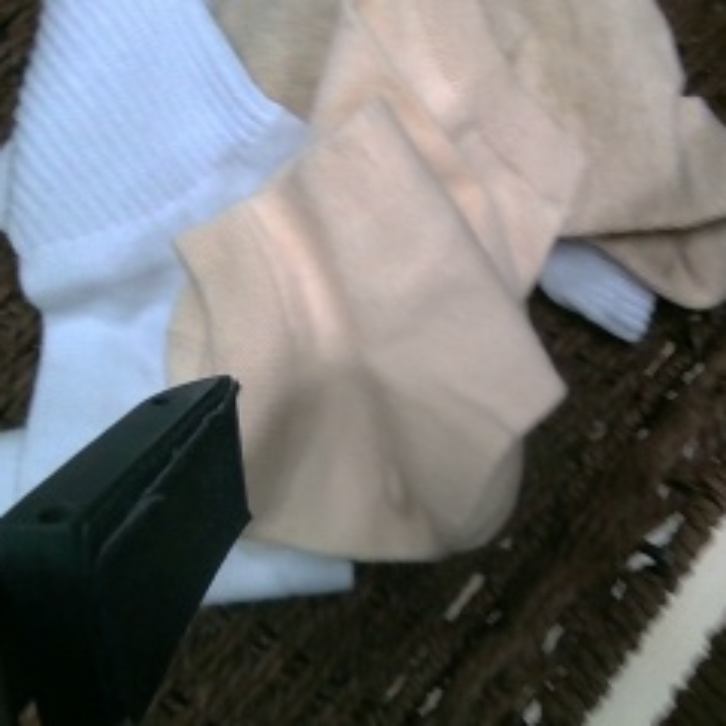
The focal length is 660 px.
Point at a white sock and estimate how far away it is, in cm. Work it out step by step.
Position in the image: (588, 282)
Endpoints: (585, 315), (613, 265)
Apparent size = √((613 − 585)² + (315 − 265)²) = 57 px
Actual size ≈ 1.7 cm
Depth = focal length × actual size / apparent size = 660 × 1.7 / 57 = 19.7 cm
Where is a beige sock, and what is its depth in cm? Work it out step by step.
Position in the image: (361, 310)
Endpoints: (282, 172), (441, 552)
Apparent size = √((441 − 282)² + (552 − 172)²) = 412 px
Actual size ≈ 9.9 cm
Depth = focal length × actual size / apparent size = 660 × 9.9 / 412 = 15.9 cm
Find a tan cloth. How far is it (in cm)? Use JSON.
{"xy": [676, 189], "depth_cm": 18.8}
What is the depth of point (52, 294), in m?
0.154
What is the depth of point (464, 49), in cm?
16.6
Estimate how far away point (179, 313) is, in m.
0.164
